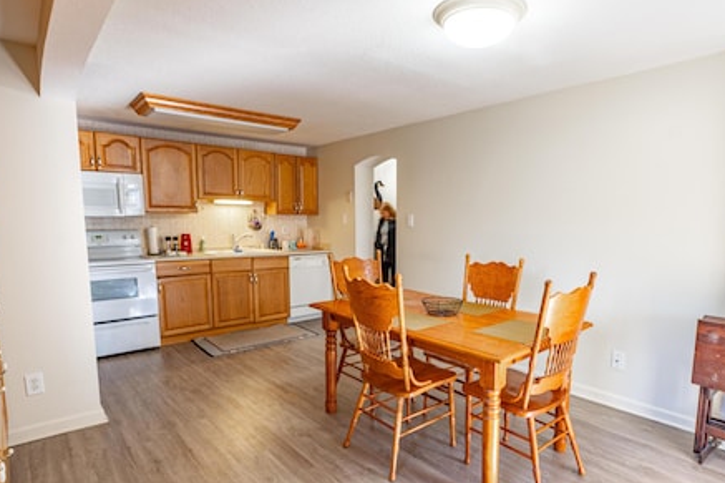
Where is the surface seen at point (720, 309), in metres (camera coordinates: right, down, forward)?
(2.13, 0.40, 2.36)

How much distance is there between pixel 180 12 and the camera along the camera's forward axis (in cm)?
214

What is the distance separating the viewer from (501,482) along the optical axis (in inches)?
81.7

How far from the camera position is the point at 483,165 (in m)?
3.69

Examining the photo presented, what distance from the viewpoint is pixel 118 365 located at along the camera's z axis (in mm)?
4026

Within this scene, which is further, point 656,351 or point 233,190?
point 233,190

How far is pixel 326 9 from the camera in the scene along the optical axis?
6.70 feet

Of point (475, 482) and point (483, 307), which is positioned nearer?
point (475, 482)

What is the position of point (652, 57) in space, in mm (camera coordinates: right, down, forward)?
(1707, -1072, 2463)

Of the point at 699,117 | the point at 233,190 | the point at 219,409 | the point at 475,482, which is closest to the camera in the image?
the point at 475,482

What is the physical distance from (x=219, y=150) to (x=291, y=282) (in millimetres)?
1707

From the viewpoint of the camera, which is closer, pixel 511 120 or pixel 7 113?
pixel 7 113

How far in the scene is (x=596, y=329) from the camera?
2.94 metres

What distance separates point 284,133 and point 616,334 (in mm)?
3698

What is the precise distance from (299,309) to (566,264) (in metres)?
3.34

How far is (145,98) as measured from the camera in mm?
3578

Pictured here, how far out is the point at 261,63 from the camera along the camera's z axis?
2.78 m

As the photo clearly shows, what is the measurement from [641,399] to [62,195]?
386 centimetres

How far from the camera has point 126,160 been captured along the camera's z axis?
180 inches

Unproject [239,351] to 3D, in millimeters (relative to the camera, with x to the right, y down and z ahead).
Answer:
(-1175, 1086, 4328)

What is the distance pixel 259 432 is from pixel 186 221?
10.6 feet

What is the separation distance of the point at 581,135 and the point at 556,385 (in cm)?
188

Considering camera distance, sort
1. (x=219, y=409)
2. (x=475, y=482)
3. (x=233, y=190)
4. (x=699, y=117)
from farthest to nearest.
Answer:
1. (x=233, y=190)
2. (x=219, y=409)
3. (x=699, y=117)
4. (x=475, y=482)
